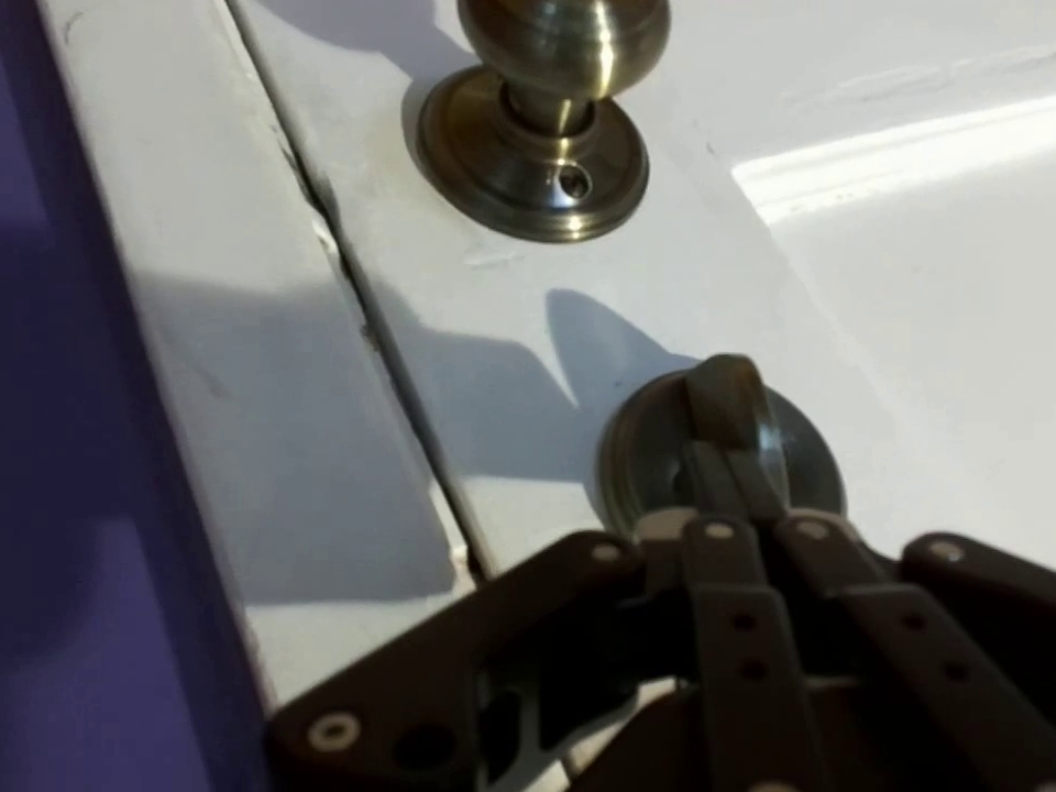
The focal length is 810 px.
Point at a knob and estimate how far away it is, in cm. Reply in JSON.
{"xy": [531, 152], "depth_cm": 22.0}
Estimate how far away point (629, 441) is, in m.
0.19
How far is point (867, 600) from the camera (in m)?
0.10
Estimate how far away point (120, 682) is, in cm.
15.3
